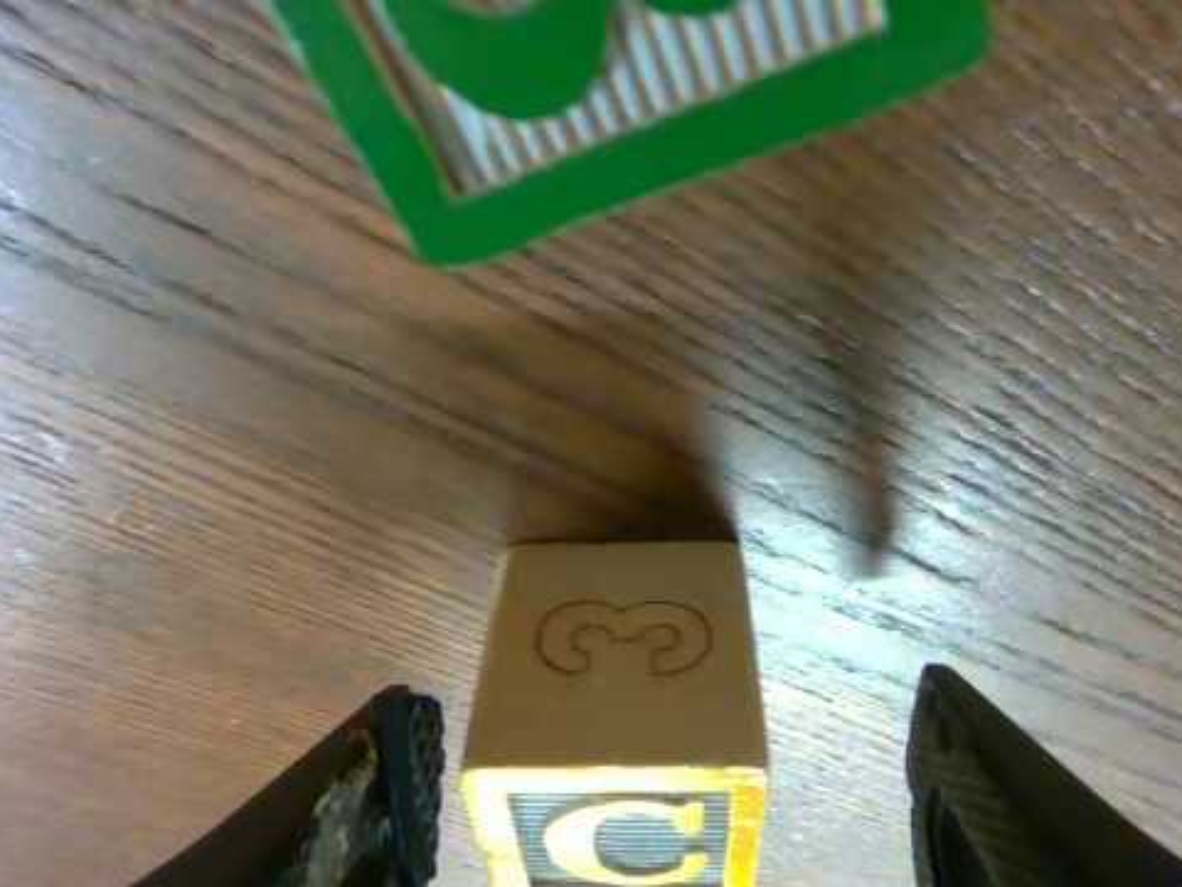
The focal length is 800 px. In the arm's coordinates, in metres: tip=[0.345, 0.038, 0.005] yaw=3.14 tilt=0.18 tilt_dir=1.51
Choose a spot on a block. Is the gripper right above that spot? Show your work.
Block: at (614, 747)
Spot straight below the gripper: (639, 729)
Gap right in the picture ≈ -0.002 m
Gap up in the picture ≈ 0.017 m (measured in the arm's xy plane; from this camera angle, the point appears below the landing spot)
Picture right, in the arm's axes = (cos(yaw), sin(yaw)) = (cos(3.14), sin(3.14)) = (-1.000, 0.002)
Picture up, in the arm's axes = (-sin(yaw), cos(yaw)) = (-0.002, -1.000)
Move = gap right · picture right + gap up · picture up = -0.002 · (-1.000, 0.002) + 0.017 · (-0.002, -1.000) = (0.002, -0.017) m
Goal = tip + move = (0.345, 0.038) + (0.002, -0.017) = (0.347, 0.021) m
Length of the move = √(0.002² + (-0.017)²) = 0.017 m
Lined up (within 0.02 m)? 0.017 < 0.02, so yes
